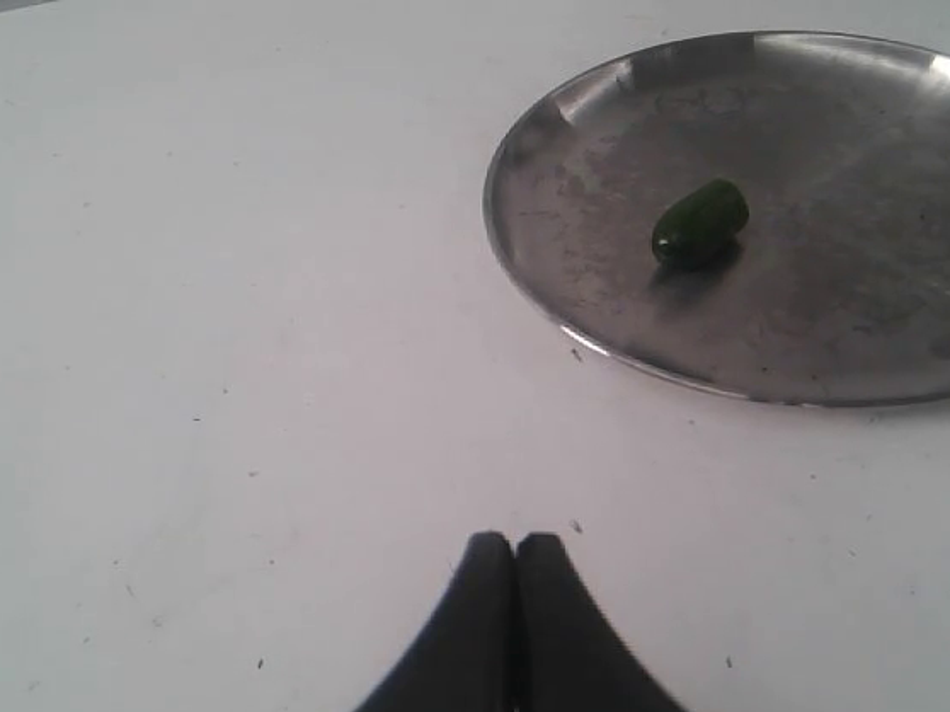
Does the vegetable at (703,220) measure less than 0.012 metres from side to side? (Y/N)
N

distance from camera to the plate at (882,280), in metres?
0.315 metres from the camera.

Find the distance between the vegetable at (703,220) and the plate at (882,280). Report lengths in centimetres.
I get 6.9 centimetres.

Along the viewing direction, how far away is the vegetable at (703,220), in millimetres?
Close to 322 millimetres.

